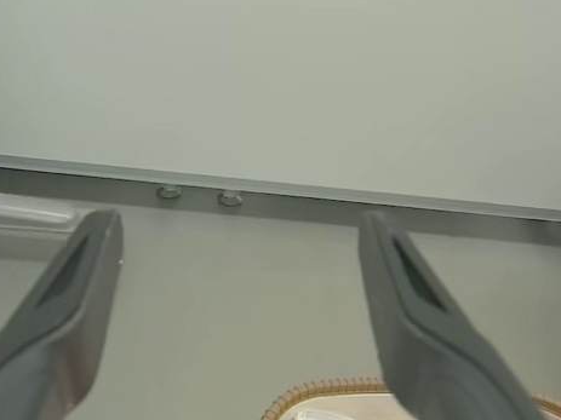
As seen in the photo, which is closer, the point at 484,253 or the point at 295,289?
the point at 295,289

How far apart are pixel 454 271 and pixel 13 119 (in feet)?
2.174

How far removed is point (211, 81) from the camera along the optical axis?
0.770 metres

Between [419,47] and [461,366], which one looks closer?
[461,366]

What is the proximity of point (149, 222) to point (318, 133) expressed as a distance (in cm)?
28.2

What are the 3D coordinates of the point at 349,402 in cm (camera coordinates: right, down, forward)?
(5.9, 16.4, 50.3)

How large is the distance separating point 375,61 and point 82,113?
1.272 ft

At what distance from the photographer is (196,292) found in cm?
77.3

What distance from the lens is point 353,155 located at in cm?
84.7

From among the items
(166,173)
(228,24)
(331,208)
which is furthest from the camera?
(331,208)

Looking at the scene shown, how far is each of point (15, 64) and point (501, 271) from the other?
2.439 feet

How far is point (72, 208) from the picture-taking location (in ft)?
2.394

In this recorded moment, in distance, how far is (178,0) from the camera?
2.338ft

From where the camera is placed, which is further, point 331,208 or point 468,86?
point 331,208

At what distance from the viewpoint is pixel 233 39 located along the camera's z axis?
29.22 inches

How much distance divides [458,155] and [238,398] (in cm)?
46.2

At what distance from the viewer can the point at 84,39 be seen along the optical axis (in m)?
0.728

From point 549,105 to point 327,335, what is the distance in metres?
0.425

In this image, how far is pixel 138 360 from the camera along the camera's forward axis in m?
0.666

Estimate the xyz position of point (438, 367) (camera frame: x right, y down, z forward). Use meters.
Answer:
(0.026, 0.026, 0.097)

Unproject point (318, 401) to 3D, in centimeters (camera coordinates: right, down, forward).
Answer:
(3.2, 15.9, 49.0)

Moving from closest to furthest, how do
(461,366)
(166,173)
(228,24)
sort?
(461,366) → (228,24) → (166,173)

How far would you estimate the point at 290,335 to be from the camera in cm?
73.7
